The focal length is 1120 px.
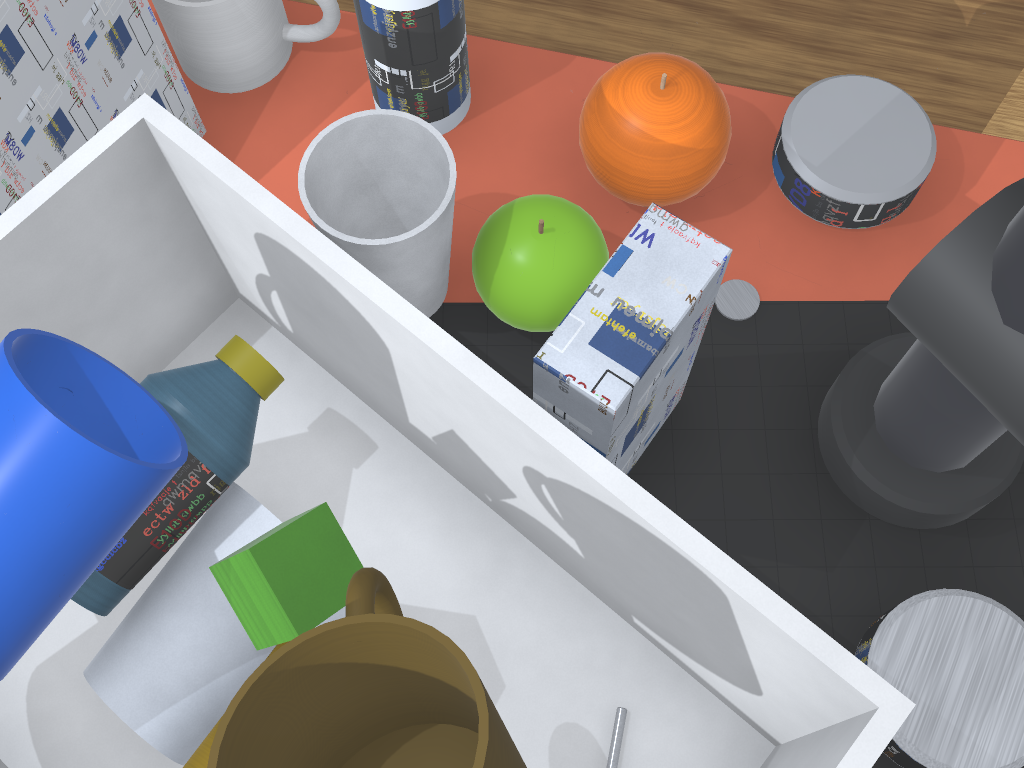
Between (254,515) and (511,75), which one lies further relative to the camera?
(511,75)

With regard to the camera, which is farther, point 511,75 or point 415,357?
point 511,75

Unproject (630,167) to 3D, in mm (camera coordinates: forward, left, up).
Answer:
(588, -62, 113)

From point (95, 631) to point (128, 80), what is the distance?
0.276 meters

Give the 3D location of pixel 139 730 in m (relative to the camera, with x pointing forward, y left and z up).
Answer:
(0.465, 0.154, -0.144)

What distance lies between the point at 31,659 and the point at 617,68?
42.2 centimetres

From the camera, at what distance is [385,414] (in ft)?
1.902

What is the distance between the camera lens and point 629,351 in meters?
0.428

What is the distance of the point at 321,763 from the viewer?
401 mm

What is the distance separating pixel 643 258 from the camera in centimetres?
44.3

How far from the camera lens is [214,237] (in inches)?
21.46

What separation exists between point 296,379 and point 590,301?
22.2cm

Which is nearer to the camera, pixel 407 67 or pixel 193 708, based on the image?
pixel 193 708

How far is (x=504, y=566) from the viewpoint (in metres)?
0.561

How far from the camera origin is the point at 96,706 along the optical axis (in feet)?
1.765

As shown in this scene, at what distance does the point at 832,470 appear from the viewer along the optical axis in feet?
1.875

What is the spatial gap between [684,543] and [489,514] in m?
0.191

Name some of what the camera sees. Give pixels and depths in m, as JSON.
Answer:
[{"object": "box", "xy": [632, 337], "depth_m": 0.430}, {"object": "can", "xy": [853, 151], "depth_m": 0.614}]
